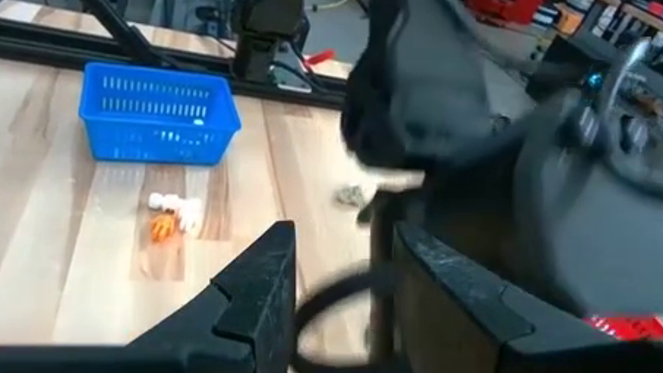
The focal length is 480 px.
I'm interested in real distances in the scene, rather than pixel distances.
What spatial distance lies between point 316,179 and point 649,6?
10.741 feet

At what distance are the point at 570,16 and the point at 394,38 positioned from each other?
163.52 inches

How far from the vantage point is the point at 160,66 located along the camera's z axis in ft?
1.965

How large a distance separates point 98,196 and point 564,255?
1.292ft

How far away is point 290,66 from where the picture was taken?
70.5 centimetres

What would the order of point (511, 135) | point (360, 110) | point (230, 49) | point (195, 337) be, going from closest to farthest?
1. point (195, 337)
2. point (511, 135)
3. point (360, 110)
4. point (230, 49)

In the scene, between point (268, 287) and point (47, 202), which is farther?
point (47, 202)

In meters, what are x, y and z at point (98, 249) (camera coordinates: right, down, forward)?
(-0.189, 0.051, 0.381)

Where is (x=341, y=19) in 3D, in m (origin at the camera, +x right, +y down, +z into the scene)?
(0.076, -1.284, 3.632)

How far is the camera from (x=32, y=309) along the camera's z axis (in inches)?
12.75

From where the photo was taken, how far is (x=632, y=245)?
0.541 feet

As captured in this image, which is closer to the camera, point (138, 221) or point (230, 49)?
point (138, 221)

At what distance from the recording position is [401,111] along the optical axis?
9.20 inches

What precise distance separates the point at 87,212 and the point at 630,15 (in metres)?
3.572

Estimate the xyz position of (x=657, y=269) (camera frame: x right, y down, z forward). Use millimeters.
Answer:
(110, 28, 167)

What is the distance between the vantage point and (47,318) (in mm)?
323

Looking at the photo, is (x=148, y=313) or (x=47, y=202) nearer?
(x=148, y=313)

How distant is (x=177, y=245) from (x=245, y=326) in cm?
37.1

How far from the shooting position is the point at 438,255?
0.292 ft

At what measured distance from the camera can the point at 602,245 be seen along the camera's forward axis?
160 mm

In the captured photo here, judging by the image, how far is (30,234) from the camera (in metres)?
0.371

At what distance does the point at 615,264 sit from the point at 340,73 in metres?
0.691

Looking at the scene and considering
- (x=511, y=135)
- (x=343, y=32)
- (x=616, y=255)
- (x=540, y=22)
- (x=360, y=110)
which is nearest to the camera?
(x=616, y=255)
